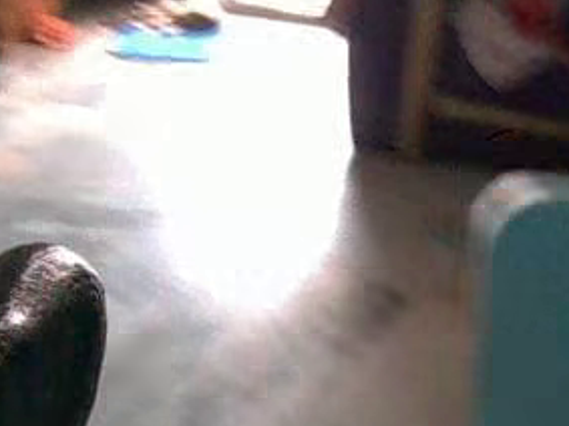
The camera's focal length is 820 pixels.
Question: I'm trying to tell which is farther from the camera, the spot at pixel column 551, row 199 or the spot at pixel column 87, row 362.
Answer: the spot at pixel column 551, row 199

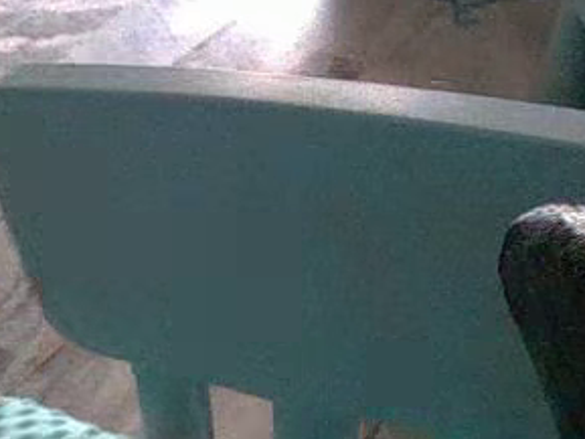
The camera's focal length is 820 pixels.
Question: I'm trying to tell which is farther from the camera, the spot at pixel column 225, row 25 or the spot at pixel column 5, row 100.
Answer: the spot at pixel column 225, row 25

